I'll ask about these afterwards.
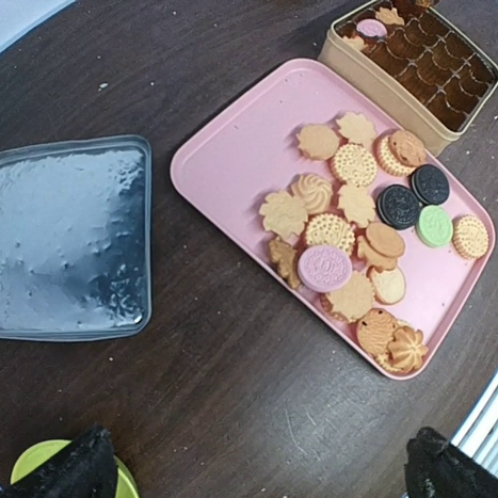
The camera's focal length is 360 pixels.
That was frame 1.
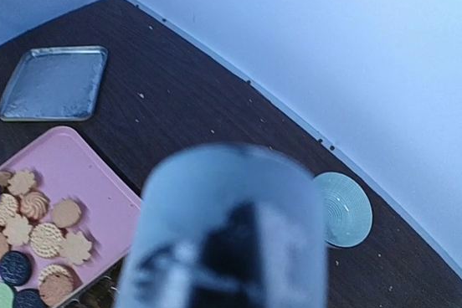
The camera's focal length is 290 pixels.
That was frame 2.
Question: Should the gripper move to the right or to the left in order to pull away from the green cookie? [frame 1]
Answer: left

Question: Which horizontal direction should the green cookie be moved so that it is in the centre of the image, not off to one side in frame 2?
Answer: right

